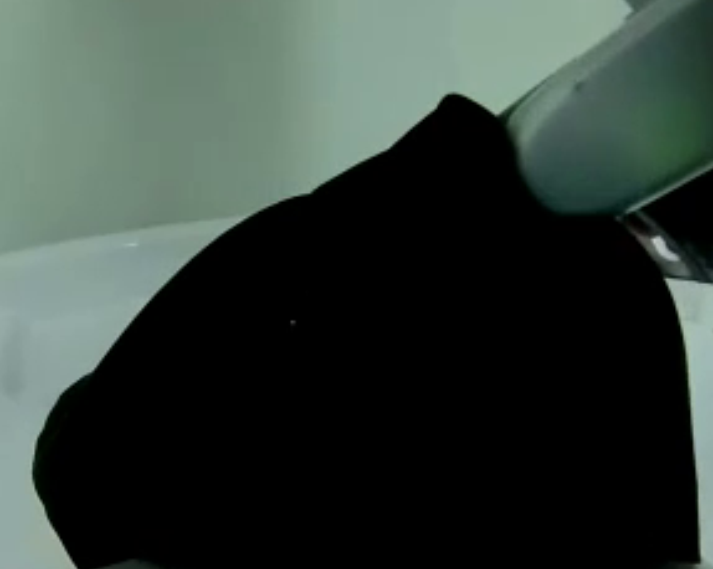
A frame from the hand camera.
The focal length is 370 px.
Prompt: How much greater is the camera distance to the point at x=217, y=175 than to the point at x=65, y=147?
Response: About 0.098 m further away.

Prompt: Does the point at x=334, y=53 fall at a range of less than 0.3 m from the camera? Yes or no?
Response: no

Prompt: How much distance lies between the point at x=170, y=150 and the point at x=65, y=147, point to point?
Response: They're about 0.112 m apart.

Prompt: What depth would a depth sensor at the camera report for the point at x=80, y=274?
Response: 0.272 m, roughly.

